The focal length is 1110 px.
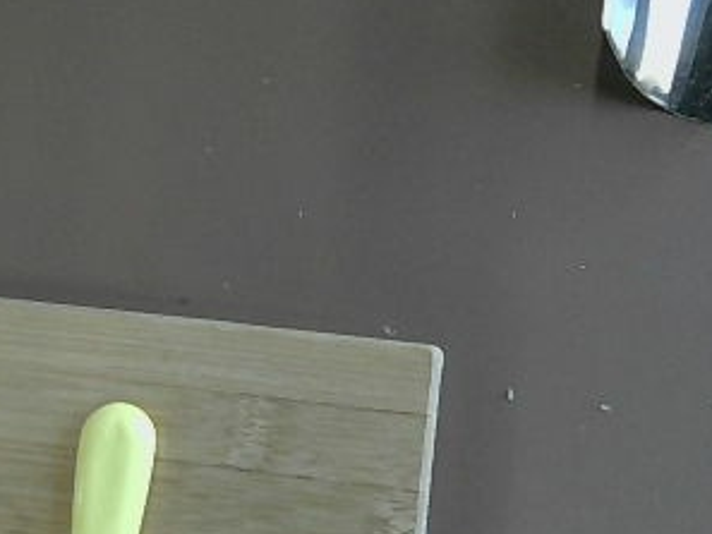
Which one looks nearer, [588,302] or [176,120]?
[588,302]

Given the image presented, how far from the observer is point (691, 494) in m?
0.328

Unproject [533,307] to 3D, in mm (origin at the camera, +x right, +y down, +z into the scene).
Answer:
(55, 13, 339)

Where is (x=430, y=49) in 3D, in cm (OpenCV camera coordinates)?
(2.3, -6.9, 34.8)

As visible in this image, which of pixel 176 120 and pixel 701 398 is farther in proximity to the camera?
pixel 176 120

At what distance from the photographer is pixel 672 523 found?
329mm

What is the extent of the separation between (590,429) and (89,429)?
0.490ft

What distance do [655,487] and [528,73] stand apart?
0.134m

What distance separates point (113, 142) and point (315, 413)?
111 millimetres

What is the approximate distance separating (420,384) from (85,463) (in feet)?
0.331

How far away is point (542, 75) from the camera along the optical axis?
1.120 ft

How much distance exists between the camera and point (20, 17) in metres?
0.374

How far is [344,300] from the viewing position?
35.0 cm

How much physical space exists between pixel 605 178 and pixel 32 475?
19.6 centimetres

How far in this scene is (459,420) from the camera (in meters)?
0.342

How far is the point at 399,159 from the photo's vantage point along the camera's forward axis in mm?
349

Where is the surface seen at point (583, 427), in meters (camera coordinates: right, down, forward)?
(0.070, 0.049, 0.335)

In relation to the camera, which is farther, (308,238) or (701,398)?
(308,238)

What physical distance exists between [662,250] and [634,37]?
65 millimetres

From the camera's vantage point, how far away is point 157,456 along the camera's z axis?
0.340 meters

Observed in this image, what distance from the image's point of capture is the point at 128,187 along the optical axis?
364 mm
